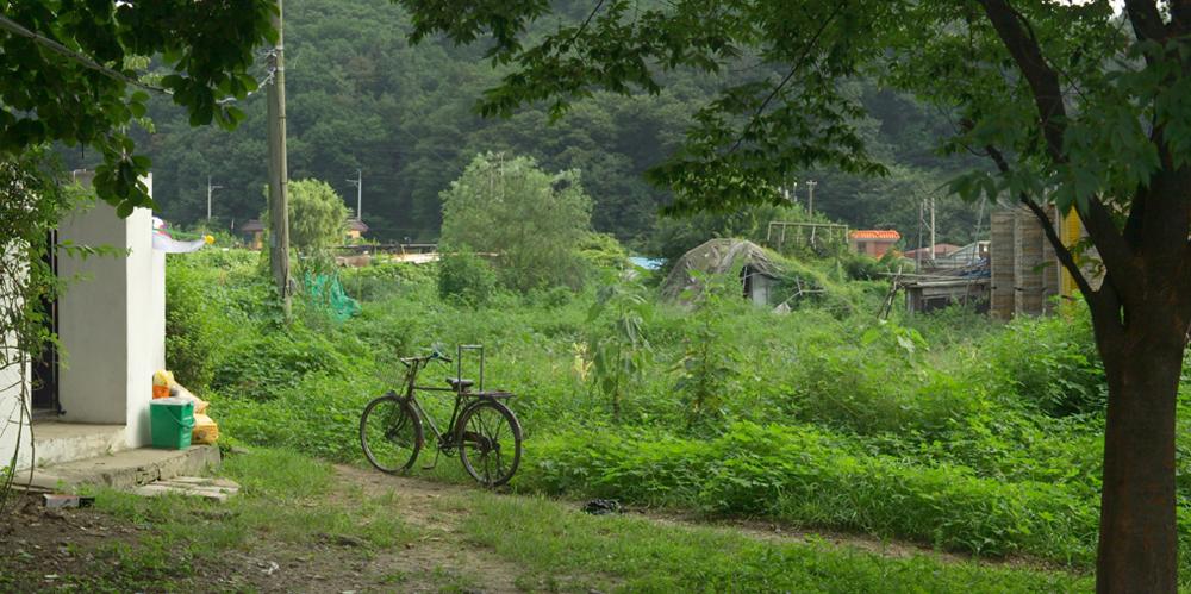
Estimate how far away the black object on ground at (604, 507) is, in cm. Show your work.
Endpoints: (582, 507), (621, 507)
Physical span: about 30.4 cm
Span in the image = 621 - 582 = 39 px
Focal length: about 1160 px
Distance from the camera = focal length * physical span / span in the image = 1160 * 30.4 / 39 = 904.2 cm
